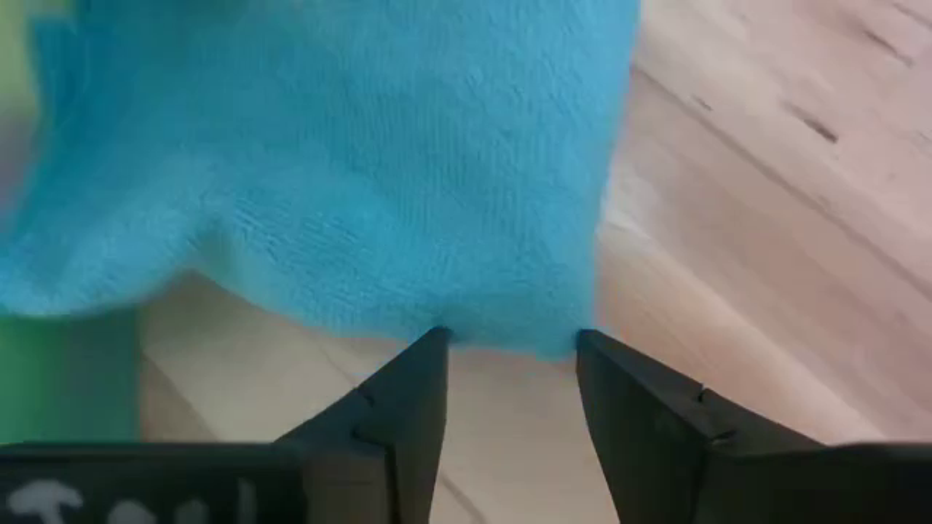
Could you work out how far sideways the hand needs to shift to line up with the cloth at <335, 152>? Give it in mm.
Answer: 44 to the left
In the wrist-mounted camera's frame, is an up or a down shift needed to point at the cloth at <335, 152>?
Answer: up
How far is the cloth at <335, 152> beyond where the jaws currently end, along the gripper axis? Give it in mm. Just the number.
Answer: 26
